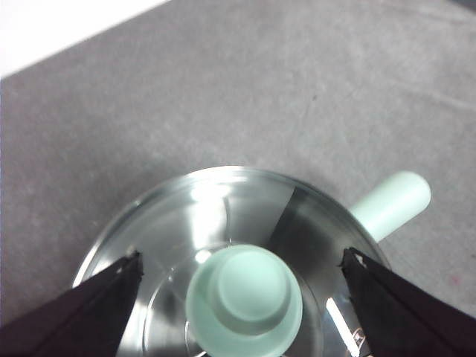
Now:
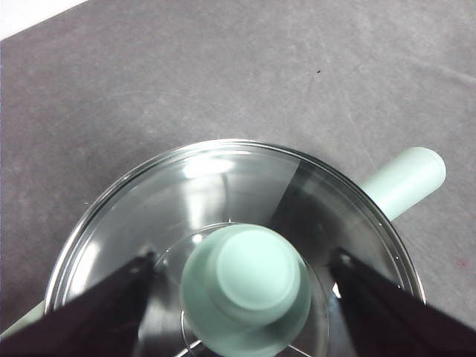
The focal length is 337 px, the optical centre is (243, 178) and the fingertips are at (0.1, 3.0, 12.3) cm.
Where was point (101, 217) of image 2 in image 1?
[114, 239]
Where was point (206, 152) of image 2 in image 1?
[209, 179]
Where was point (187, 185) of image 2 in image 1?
[192, 208]
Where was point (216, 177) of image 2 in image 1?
[219, 201]
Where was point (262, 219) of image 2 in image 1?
[261, 238]
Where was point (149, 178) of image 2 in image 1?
[157, 203]
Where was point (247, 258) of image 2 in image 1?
[245, 276]
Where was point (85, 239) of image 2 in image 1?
[101, 259]
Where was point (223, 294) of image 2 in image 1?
[224, 309]
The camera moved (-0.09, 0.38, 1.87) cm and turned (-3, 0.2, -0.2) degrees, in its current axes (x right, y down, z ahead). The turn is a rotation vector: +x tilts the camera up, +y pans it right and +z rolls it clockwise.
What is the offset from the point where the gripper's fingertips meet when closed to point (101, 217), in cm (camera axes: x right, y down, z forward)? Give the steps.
Same point in image 1: (114, 239)
Lens distortion: small
Corrected for the turn = (114, 239) rotated by (3, -0.2, 0.2) degrees = (114, 221)
Shift in x = 114 − 101 = 13 px
Pixels from centre = 114 − 243 = -129 px
Depth = (focal length × move right − pixels from centre × move ahead) ÷ shift = (337 × (-0.09) − (-129) × 1.87) ÷ 13 = (-30.33 − (-241.23)) ÷ 13 = 210.9 ÷ 13 = 16.2 cm
Right of the camera = (x − centre x) × depth ÷ focal length = (101 − 243) × 16.2 ÷ 337 = -6.8 cm
Down from the camera = (y − centre y) × depth ÷ focal length = (217 − 178) × 16.2 ÷ 337 = 1.9 cm
Offset = (right, down, depth) − fingertips = (-6.8, 1.9, 16.2) − (0.1, 3.0, 12.3) = (-6.9, -1.1, 3.9) cm
Between the fingers? no
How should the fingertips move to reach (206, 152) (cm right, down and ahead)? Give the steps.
Same point in image 1: (209, 179)
Lens distortion: small
Corrected for the turn = (209, 179) rotated by (3, -0.2, 0.2) degrees = (208, 161)
Shift in y = 161 − 152 = 9 px, too small to triangulate
Depth by eye ≈ 17.6 cm
Right of the camera = (x − centre x) × depth ÷ focal length = (206 − 243) × 17.6 ÷ 337 = -1.9 cm
Down from the camera = (y − centre y) × depth ÷ focal length = (152 − 178) × 17.6 ÷ 337 = -1.4 cm
Offset = (right, down, depth) − fingertips = (-1.9, -1.4, 17.6) − (0.1, 3.0, 12.3) = (-2.0, -4.4, 5.3) cm
Between the fingers? no
